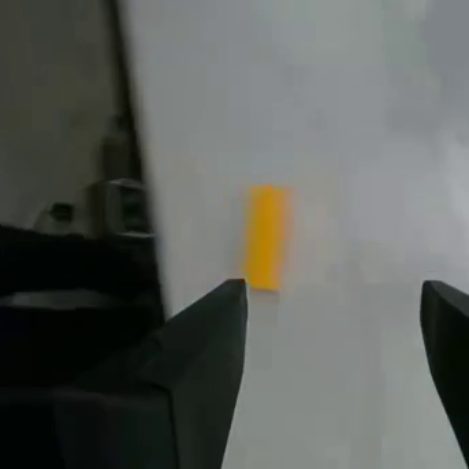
| estimated width of the bright yellow block | 0.029 meters |
| the bright yellow block end-to-end length | 0.078 meters |
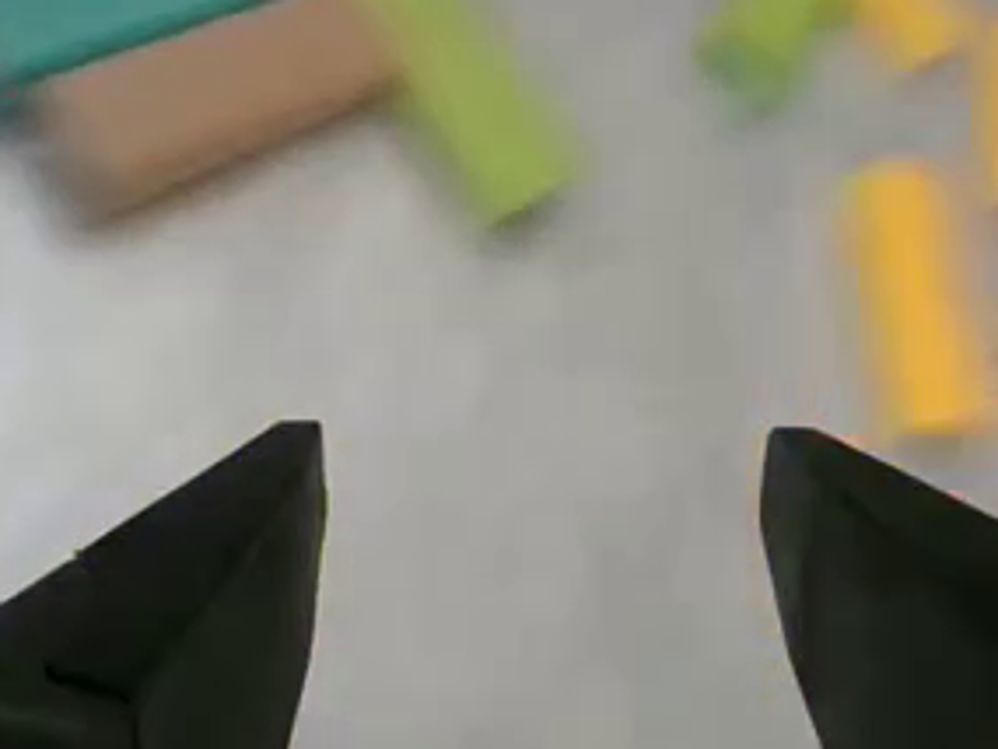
| estimated width of the brown block at (204,99) | 0.026 meters |
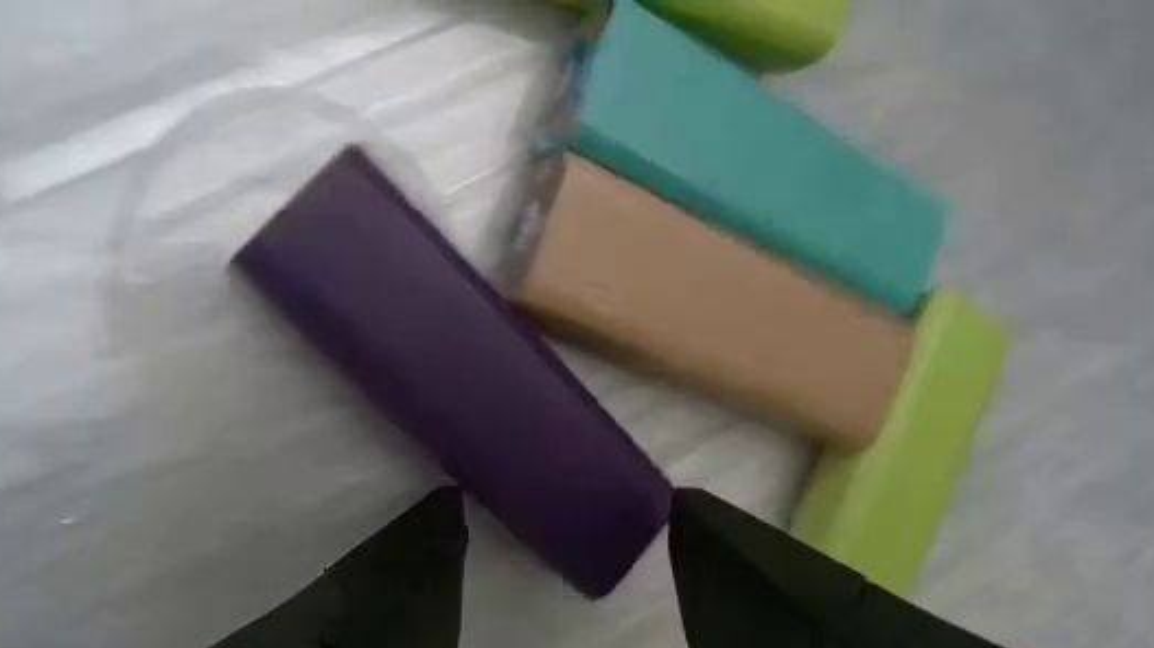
| estimated width of the purple block | 0.022 meters |
